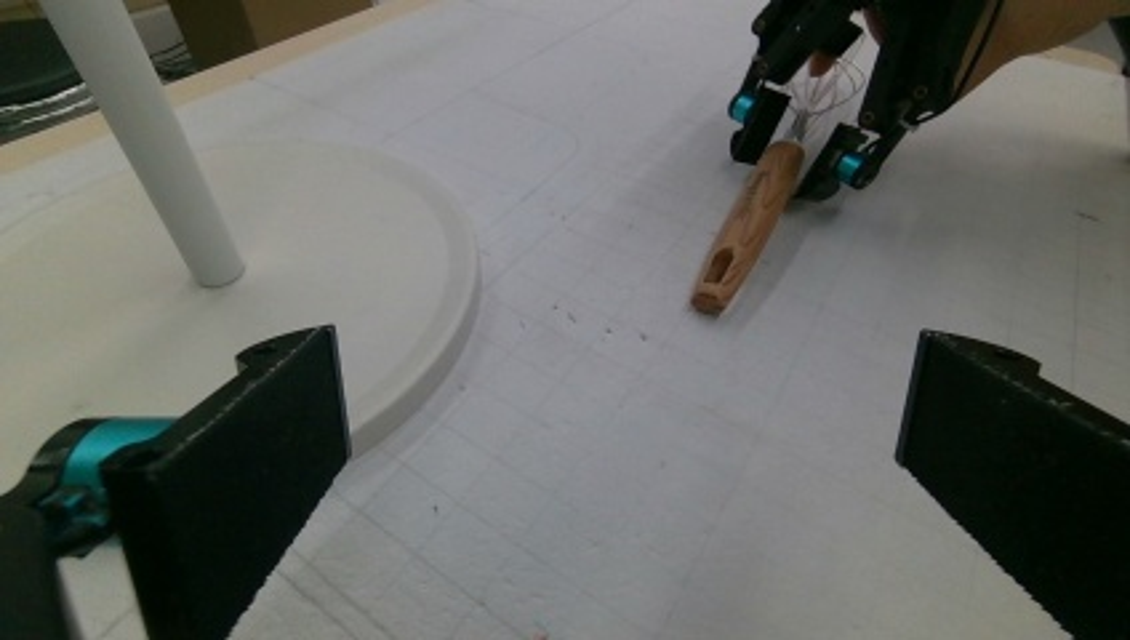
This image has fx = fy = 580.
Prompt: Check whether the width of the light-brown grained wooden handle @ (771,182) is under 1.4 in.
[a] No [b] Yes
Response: [b] Yes

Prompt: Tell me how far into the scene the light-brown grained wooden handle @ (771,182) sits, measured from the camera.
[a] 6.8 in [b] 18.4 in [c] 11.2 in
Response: [c] 11.2 in

